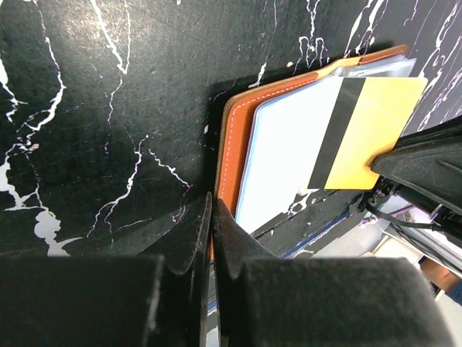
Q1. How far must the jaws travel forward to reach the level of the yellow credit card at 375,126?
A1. 2.0 inches

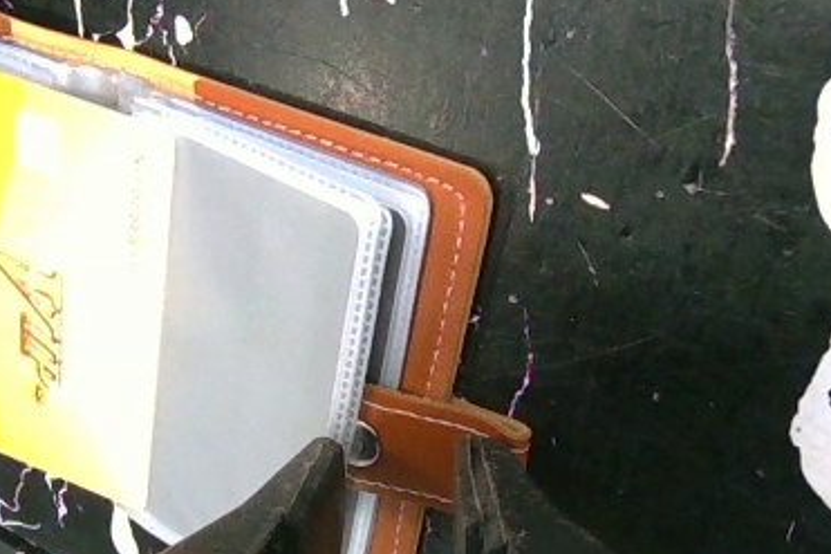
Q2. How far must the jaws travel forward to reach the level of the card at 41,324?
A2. 1.4 inches

